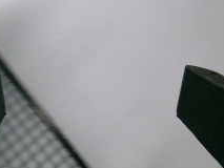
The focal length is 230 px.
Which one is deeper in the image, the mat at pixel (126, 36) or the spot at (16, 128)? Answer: mat at pixel (126, 36)
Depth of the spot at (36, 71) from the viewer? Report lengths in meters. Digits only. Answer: 0.284
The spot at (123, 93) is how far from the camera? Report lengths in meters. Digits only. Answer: 0.292
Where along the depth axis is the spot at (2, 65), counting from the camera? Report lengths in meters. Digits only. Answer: 0.276
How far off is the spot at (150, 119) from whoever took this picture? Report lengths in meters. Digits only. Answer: 0.286
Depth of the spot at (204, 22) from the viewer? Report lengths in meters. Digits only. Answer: 0.343
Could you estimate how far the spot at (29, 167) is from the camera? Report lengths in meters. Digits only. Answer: 0.243
